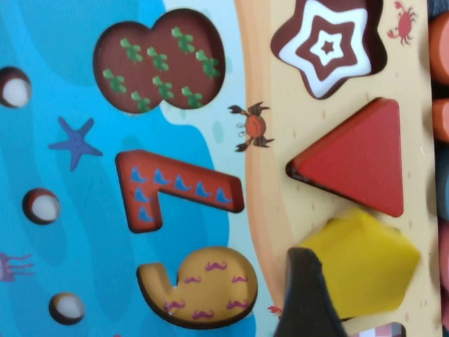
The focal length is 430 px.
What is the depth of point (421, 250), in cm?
13.2
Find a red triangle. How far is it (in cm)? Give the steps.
Location: (361, 158)
Opposite edges: (342, 195), (380, 98)
Size in pixels = sqrt((380 - 342)^2 + (195 - 98)^2) = 104 px
True size: about 3.0 cm
Depth = focal length * true size / size in pixels = 430 * 3.0 / 104 = 12.4 cm
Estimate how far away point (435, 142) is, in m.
0.128
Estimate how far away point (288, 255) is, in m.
0.108
